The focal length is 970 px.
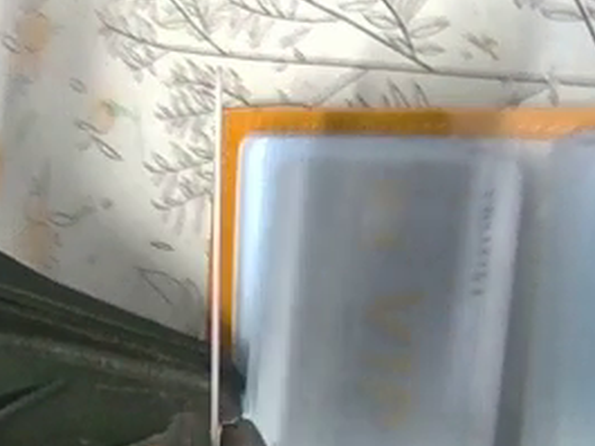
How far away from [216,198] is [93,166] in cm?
4.9

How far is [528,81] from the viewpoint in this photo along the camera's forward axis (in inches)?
7.02

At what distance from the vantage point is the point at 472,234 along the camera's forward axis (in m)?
0.181

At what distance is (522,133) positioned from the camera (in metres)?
0.178

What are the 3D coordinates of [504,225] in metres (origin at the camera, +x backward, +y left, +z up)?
(-0.178, -0.036, -0.001)

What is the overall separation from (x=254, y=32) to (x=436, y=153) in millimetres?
59

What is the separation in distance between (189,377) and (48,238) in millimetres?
93

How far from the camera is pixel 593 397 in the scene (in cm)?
16.0

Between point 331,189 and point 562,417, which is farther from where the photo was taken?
point 331,189

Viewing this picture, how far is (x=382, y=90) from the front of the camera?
19.9 centimetres

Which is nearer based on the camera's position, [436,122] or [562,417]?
[562,417]

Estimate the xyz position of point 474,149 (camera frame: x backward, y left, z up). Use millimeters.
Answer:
(-183, -32, 13)

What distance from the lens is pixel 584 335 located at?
16.2 cm

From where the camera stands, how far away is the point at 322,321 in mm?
193

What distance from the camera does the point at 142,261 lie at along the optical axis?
0.242 m

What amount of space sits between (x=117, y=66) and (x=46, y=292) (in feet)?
0.257

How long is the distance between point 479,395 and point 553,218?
0.034 m

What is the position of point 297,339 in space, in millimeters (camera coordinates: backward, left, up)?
(-195, 0, -24)

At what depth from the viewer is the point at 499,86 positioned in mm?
182

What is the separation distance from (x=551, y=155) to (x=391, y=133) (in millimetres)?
34
